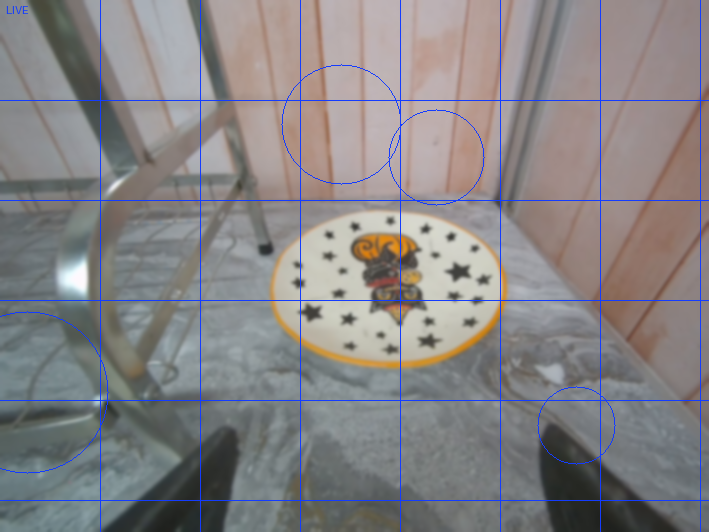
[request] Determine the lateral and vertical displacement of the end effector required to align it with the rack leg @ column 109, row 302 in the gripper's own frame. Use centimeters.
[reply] 11.6 to the left, then 1.9 up
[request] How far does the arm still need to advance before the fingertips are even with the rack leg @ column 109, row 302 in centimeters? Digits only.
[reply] 4.4
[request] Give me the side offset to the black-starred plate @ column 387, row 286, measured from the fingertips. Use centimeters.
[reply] 0.5 to the left
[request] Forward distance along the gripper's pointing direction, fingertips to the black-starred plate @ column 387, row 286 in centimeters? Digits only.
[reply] 20.7
